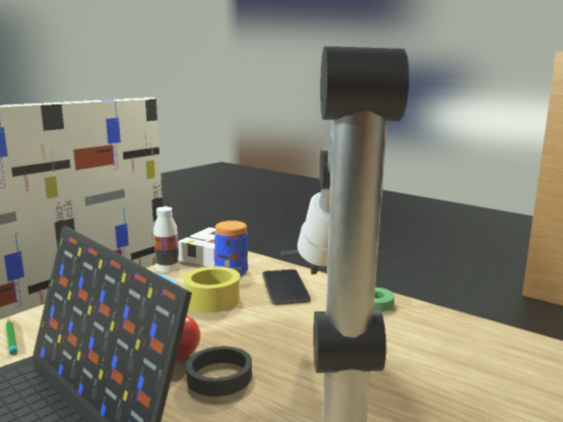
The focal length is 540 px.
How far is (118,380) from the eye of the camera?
66.3 cm

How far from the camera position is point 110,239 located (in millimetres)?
1370

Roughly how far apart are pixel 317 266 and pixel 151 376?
373 millimetres

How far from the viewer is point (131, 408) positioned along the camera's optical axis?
63.6 cm

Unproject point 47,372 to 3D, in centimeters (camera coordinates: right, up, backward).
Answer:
(-32.5, -22.6, -78.7)

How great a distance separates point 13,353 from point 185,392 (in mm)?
290

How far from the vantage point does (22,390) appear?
29.29 inches

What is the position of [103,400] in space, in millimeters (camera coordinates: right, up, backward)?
(-216, -231, -681)

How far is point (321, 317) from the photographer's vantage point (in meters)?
0.500

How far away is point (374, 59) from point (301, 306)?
2.185 ft

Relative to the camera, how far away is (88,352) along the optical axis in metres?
0.720

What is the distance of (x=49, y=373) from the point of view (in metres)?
0.784

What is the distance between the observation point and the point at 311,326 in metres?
0.928
